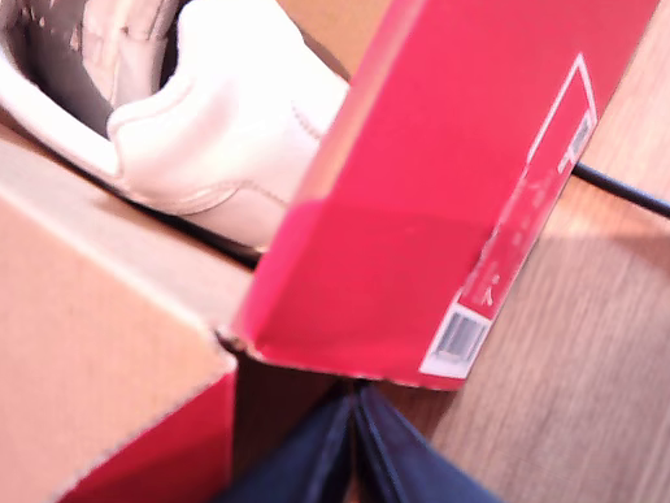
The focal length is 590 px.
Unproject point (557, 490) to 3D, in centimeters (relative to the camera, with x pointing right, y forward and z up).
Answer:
(6.2, 16.2, -6.7)

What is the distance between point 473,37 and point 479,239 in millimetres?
48

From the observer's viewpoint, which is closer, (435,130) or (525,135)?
(435,130)

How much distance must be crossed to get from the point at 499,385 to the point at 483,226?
7.0cm

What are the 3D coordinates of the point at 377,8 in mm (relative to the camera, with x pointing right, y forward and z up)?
(17, 237, 96)

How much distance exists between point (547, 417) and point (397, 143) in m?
0.12

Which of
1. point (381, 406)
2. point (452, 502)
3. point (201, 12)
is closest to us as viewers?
point (452, 502)

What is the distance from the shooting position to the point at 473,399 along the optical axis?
0.18m

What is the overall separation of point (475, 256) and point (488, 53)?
0.05 m

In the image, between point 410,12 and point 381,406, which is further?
point 381,406

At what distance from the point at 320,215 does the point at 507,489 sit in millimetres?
126

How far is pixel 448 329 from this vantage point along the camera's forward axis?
0.14 metres

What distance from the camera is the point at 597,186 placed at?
178 mm

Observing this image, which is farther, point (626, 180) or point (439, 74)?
point (626, 180)

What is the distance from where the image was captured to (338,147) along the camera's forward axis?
8.1 centimetres

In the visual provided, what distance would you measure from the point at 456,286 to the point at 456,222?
0.064ft

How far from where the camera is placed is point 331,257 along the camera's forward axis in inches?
3.41

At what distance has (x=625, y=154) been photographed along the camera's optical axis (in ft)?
0.58

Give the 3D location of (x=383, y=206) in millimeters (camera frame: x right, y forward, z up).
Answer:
(8, 92, 7)

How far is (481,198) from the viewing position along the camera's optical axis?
4.72 inches

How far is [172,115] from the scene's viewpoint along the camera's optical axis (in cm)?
14.5

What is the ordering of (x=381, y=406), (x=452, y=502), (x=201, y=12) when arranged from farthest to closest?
(x=201, y=12) > (x=381, y=406) > (x=452, y=502)

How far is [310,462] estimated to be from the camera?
0.09 metres
